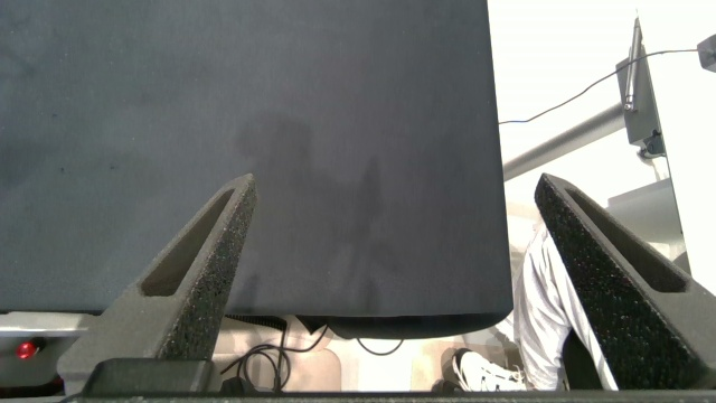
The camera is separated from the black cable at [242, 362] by ninety-three centimetres.
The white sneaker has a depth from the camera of one hundred centimetres.
